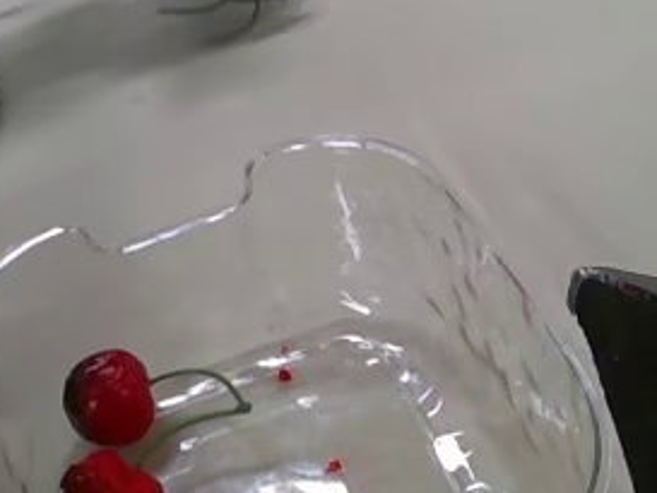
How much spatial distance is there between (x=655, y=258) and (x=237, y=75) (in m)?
0.202

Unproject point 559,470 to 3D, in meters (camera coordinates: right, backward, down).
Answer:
(0.066, -0.290, 0.065)

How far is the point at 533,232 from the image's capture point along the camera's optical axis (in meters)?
0.353

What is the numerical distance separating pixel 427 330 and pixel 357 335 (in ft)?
0.077

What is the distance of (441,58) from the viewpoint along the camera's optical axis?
0.427 m

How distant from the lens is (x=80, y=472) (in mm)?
283

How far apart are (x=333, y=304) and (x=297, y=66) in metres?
0.142

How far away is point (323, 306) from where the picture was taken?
34.4cm

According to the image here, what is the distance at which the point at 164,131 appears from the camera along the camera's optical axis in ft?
1.384

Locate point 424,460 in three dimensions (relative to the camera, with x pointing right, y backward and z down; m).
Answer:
(0.028, -0.298, 0.066)

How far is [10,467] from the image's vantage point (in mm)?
284

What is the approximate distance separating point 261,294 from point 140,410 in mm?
66

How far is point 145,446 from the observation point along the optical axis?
1.026 ft

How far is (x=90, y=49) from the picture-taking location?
1.550 feet

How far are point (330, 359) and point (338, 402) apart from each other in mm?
18

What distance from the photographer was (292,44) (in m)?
0.450

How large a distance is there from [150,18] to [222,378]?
235mm

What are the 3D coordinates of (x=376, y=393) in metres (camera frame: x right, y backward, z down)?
(0.015, -0.317, 0.048)
